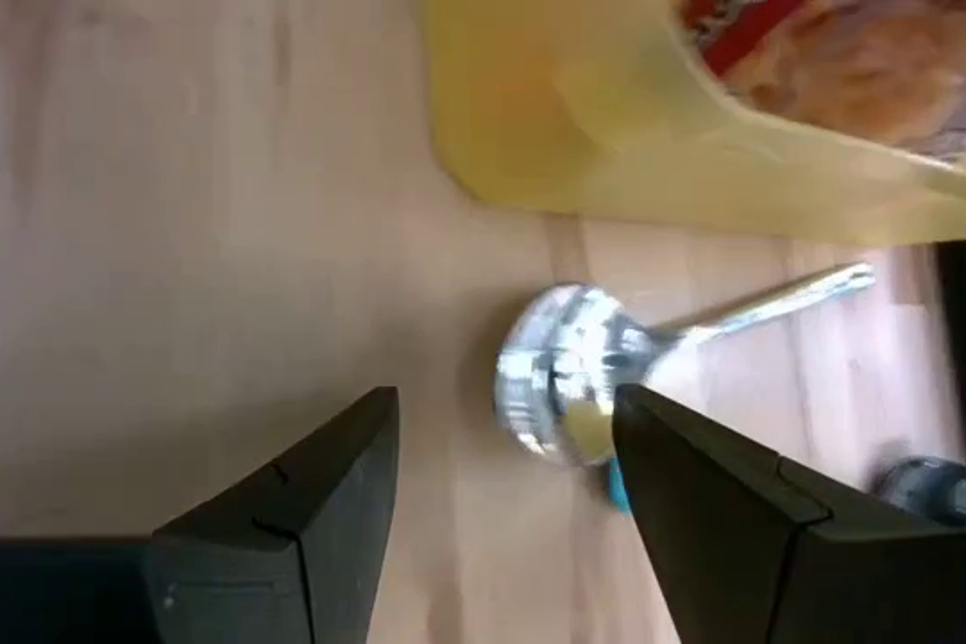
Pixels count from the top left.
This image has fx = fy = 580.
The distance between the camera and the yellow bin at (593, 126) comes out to 9 cm.
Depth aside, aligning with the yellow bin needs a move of 1 cm to the right and 5 cm up.
